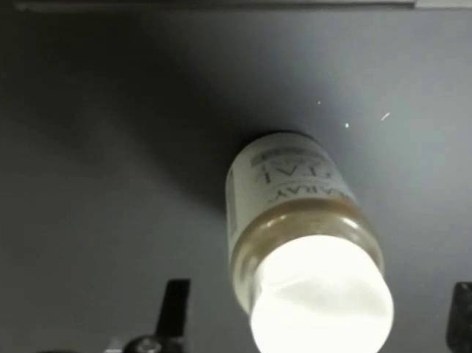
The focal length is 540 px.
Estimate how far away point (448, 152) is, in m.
0.244
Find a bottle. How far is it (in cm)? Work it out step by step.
Pixel: (305, 253)
Edges: (231, 279), (371, 232)
Apparent span = √((371 - 231)² + (279 - 232)²) = 148 px
Physical span ≈ 4.6 cm
Distance = focal length × physical span / apparent span = 540 × 4.6 / 148 = 16.8 cm
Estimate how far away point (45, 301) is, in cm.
27.6
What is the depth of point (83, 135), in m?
0.236
